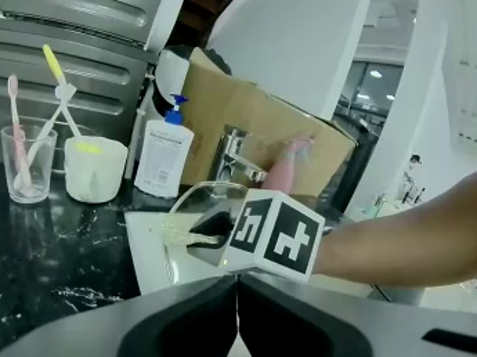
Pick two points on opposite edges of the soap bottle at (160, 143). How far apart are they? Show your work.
Physical size ≈ 8.7 cm
Edges: (144, 140), (188, 149)
Size in the image = √((188 − 144)² + (149 − 140)²) = 45 px
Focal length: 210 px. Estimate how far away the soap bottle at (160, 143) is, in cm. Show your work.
Distance = focal length × physical size / size in the image = 210 × 8.7 / 45 = 40.6 cm
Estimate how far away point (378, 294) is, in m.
0.318
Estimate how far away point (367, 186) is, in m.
1.500
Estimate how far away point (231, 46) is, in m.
1.775
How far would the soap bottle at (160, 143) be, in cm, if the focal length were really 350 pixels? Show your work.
Distance = focal length × physical size / size in the image = 350 × 8.7 / 45 = 67.7 cm
